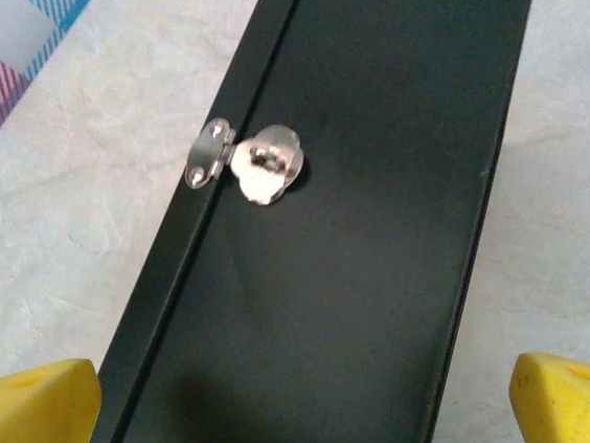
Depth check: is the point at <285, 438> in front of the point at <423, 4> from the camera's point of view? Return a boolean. true
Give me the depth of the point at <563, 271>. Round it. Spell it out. twenty-four centimetres
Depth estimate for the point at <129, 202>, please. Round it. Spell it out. thirty-nine centimetres
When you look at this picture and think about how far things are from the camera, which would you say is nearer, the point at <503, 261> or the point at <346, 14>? the point at <346, 14>
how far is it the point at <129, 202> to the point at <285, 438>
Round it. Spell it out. thirty-four centimetres
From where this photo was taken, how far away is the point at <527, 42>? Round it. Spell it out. thirty centimetres
